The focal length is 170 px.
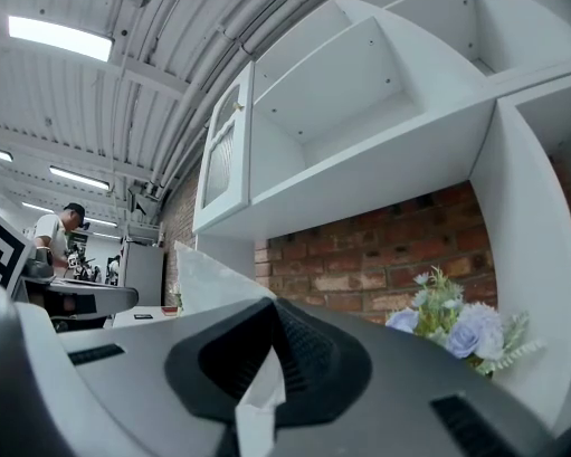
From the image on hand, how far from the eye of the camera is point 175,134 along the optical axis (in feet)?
4.684

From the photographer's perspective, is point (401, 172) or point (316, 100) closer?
point (401, 172)

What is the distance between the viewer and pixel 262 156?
1.262ft

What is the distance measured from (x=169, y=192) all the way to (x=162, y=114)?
1.793m

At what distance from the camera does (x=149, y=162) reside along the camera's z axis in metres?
2.176

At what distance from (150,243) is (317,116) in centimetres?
315.0

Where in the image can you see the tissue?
[203,279]

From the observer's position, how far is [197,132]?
1.462 metres

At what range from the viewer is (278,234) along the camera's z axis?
557mm

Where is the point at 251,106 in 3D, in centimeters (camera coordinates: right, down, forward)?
(-9.2, -34.7, 40.4)

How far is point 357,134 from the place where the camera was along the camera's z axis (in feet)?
1.428

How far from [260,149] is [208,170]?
9.41 inches

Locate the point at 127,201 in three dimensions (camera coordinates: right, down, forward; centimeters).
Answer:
(-352.0, -54.6, 284.4)

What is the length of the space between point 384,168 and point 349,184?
63mm

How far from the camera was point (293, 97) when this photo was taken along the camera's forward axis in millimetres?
386

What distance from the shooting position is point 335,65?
0.970 feet

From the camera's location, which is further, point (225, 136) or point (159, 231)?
point (159, 231)

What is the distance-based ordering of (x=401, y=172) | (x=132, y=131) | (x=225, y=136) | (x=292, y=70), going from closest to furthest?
(x=401, y=172) < (x=292, y=70) < (x=225, y=136) < (x=132, y=131)
